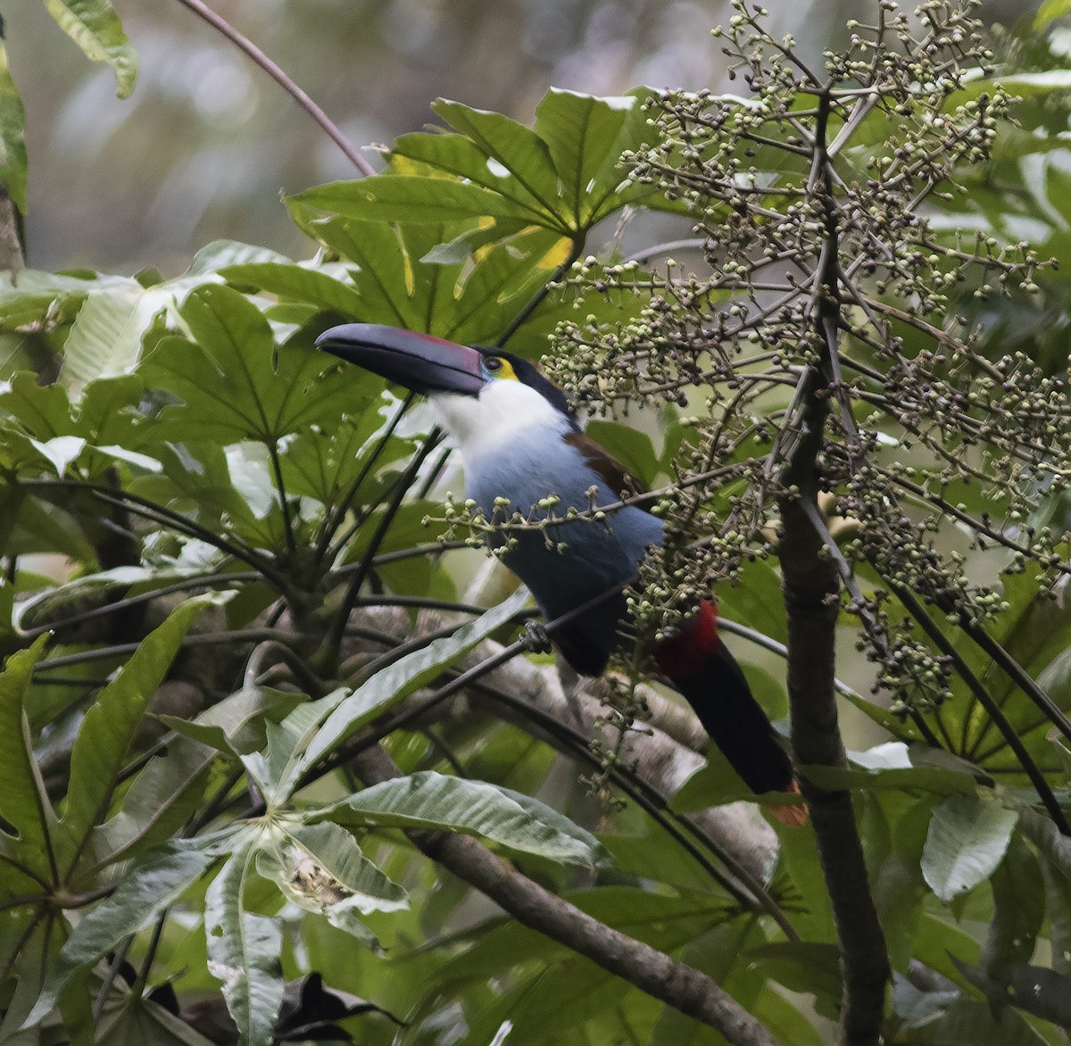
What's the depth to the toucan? 139 cm
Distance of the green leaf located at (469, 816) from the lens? 108 cm
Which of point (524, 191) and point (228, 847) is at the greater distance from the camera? point (524, 191)
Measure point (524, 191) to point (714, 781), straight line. 40 cm
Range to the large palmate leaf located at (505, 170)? 127 cm
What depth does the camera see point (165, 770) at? 116 cm
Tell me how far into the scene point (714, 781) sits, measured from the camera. 123 cm
